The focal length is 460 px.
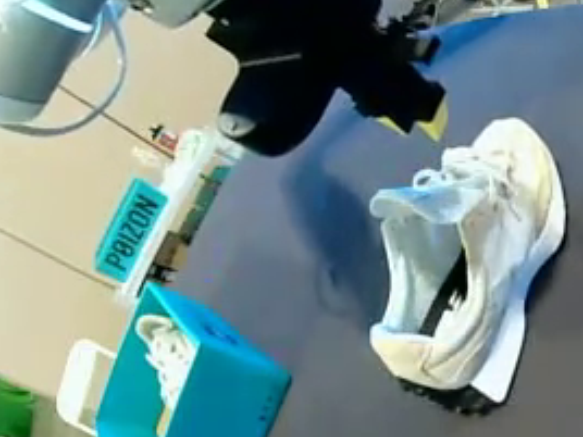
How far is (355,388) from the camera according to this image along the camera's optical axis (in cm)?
47.8

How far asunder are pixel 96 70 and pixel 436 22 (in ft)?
6.268

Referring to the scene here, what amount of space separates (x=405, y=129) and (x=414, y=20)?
263.1cm

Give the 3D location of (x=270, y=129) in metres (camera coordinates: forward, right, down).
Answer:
(0.242, -0.013, -0.047)

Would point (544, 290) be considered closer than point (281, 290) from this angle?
Yes

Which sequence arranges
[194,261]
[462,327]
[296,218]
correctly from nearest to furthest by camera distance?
[462,327]
[296,218]
[194,261]

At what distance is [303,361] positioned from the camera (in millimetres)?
575

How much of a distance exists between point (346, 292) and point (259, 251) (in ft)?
0.956

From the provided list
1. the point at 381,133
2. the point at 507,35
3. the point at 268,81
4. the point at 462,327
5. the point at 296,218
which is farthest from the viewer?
the point at 296,218

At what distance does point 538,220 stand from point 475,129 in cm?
22.4

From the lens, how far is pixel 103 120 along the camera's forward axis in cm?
220.8

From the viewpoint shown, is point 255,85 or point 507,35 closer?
point 255,85

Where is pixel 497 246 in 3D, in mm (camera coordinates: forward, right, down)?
(324, 155, 19)

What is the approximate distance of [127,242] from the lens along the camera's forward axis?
6.080 ft

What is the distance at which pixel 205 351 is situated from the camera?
517mm

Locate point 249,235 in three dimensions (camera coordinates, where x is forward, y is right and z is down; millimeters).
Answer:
(907, -84, 32)

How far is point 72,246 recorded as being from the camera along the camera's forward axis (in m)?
2.351

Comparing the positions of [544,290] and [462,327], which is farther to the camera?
[544,290]

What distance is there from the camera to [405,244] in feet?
1.244

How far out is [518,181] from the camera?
0.359 metres

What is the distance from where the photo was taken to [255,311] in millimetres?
738

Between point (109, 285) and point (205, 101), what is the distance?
111.7cm

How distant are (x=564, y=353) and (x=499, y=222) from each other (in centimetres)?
12.1
